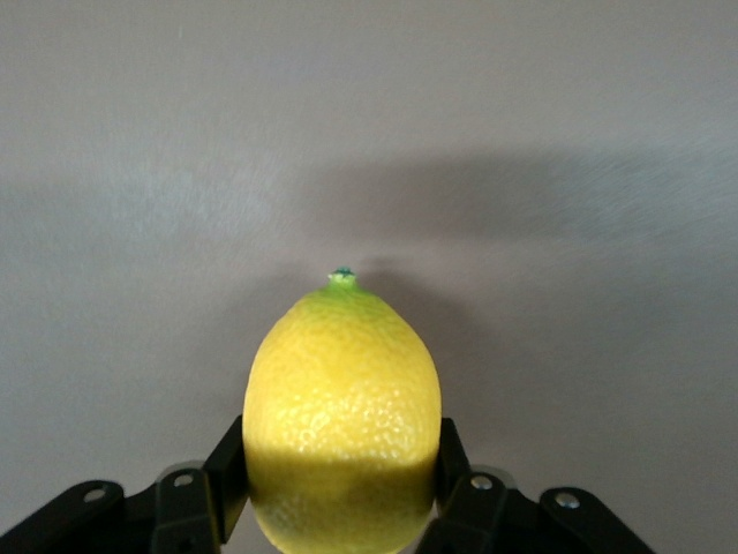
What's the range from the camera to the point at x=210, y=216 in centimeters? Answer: 17.6
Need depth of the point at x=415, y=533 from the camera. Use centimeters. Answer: 13.0
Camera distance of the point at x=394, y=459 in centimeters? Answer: 12.0
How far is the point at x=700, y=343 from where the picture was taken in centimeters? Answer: 18.5
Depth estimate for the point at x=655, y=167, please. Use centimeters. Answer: 17.3
